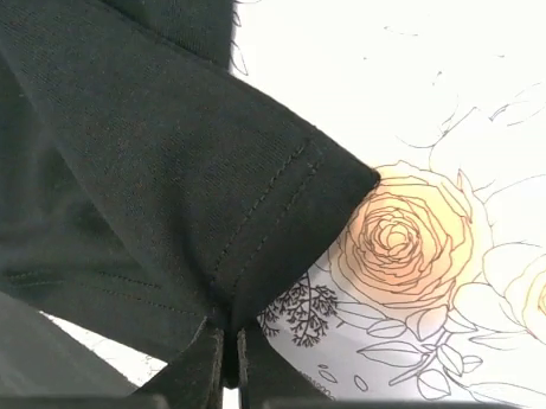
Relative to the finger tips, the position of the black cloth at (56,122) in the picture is higher.
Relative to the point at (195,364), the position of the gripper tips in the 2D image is higher.
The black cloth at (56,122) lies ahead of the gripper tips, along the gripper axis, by 0.050 metres.
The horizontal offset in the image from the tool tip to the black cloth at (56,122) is 0.058 metres left.
